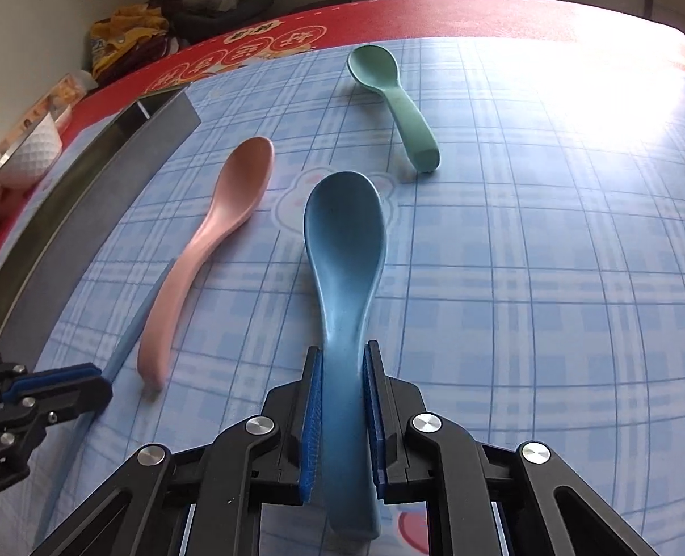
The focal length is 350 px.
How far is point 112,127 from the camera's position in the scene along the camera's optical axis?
10.46 inches

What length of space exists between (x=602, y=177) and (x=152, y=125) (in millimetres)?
310

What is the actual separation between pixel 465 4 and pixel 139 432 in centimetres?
52.9

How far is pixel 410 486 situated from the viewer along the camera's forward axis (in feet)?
0.21

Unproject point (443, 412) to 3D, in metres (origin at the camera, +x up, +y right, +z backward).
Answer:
(-0.047, 0.035, -0.113)

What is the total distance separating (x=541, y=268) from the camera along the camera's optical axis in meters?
0.13

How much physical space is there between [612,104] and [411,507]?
0.28 meters

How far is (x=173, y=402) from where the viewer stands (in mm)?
140

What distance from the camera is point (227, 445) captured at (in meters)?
0.07

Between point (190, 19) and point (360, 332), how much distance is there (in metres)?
1.10

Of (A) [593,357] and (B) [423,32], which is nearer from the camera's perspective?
(A) [593,357]

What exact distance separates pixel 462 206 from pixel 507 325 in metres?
0.06

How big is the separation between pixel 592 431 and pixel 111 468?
210mm

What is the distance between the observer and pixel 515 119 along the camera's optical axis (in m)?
0.18

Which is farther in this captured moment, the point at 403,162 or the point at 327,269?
the point at 403,162

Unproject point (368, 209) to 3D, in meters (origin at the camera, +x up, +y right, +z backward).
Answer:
(0.029, 0.011, -0.146)

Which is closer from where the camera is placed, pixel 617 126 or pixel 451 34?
pixel 617 126

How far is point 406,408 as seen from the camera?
87 millimetres

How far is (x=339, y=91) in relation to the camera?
0.24m

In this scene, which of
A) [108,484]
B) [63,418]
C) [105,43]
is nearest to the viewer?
[108,484]

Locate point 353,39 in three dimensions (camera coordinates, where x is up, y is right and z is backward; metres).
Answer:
(0.249, 0.012, -0.307)

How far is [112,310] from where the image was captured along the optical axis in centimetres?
18.1

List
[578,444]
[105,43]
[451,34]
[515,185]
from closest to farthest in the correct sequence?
[578,444]
[515,185]
[451,34]
[105,43]
